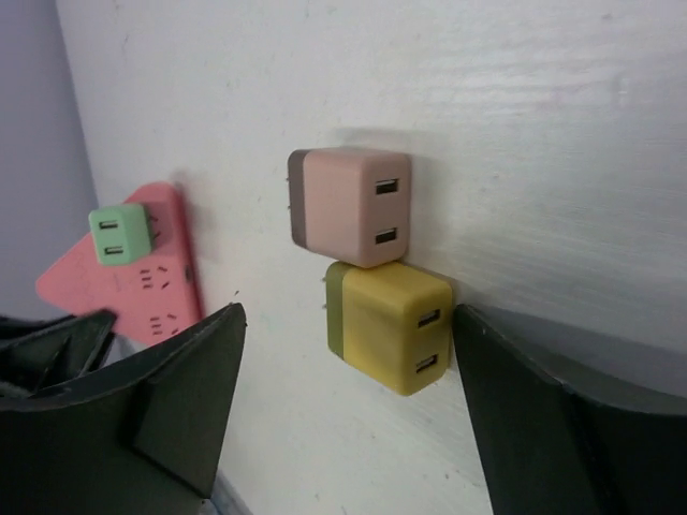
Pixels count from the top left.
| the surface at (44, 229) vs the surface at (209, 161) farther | the surface at (44, 229) |
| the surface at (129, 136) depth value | 43 centimeters |
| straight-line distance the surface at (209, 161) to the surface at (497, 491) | 26 centimeters |
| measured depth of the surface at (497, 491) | 10 centimeters |
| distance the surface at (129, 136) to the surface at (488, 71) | 42 centimeters |
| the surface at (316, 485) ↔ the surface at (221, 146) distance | 23 centimeters |
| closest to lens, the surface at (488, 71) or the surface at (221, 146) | the surface at (488, 71) |
